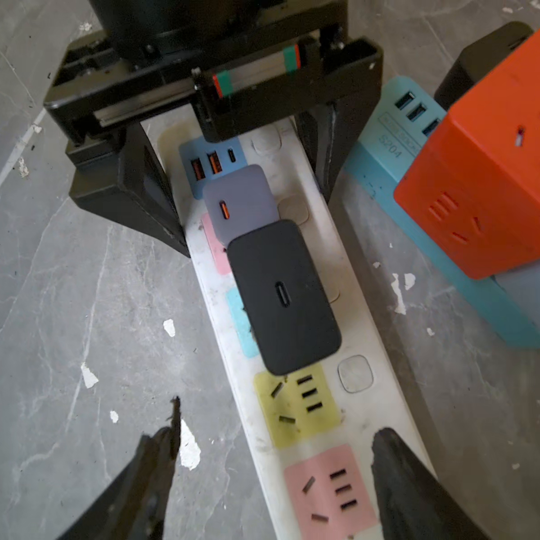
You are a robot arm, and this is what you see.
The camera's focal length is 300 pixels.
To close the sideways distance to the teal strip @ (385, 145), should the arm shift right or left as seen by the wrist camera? Right.
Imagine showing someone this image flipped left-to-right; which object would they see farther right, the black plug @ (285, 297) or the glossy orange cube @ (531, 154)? The black plug.
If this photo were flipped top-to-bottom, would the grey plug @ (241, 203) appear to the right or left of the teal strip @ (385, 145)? Left.
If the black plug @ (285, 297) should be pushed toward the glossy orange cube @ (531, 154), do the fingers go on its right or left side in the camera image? Left.
